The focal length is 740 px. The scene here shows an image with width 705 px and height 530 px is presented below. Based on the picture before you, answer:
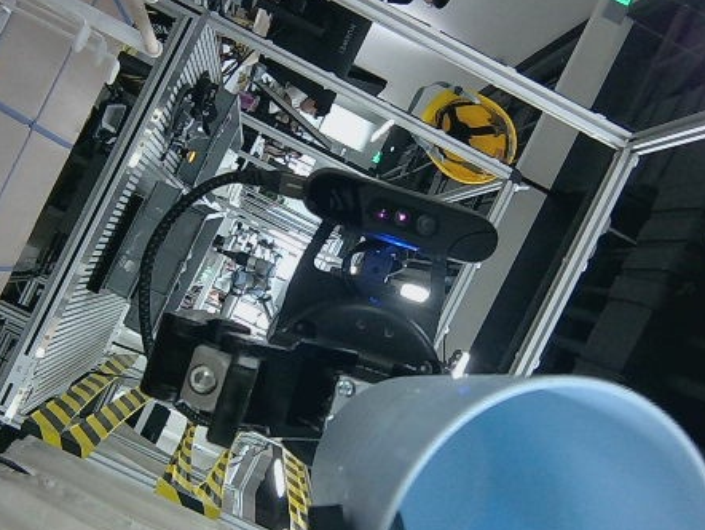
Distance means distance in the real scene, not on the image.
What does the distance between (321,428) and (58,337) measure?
1784 millimetres

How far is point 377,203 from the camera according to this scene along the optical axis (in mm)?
327

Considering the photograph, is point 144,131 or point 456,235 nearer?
point 456,235

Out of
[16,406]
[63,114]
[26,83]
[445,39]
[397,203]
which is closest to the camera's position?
[397,203]

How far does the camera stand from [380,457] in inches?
6.00

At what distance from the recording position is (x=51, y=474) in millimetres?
2752

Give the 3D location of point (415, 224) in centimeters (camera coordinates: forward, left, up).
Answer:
(32.9, -2.7, 1.8)

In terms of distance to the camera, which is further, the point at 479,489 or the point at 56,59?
the point at 56,59

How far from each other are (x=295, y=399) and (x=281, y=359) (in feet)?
0.05

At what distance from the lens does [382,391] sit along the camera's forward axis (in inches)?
7.78

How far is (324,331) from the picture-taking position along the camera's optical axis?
300 mm

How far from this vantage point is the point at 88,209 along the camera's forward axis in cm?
179.1

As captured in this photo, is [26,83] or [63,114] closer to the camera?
[26,83]

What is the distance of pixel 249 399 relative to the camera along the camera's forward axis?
23.5 centimetres

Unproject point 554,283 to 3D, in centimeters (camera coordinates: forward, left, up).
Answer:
(138.3, -36.7, -3.4)

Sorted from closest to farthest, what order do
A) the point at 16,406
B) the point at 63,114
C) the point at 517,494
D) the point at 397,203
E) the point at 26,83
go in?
the point at 517,494 < the point at 397,203 < the point at 26,83 < the point at 63,114 < the point at 16,406

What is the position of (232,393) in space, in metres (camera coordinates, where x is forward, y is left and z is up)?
(0.223, 0.037, -0.039)

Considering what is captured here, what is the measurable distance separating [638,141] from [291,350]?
1202 millimetres

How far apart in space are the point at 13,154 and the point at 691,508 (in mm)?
1054

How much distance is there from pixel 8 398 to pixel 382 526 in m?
1.85

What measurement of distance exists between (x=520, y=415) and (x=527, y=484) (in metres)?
0.02

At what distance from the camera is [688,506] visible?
0.16 m

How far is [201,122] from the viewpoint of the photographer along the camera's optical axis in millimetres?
2195
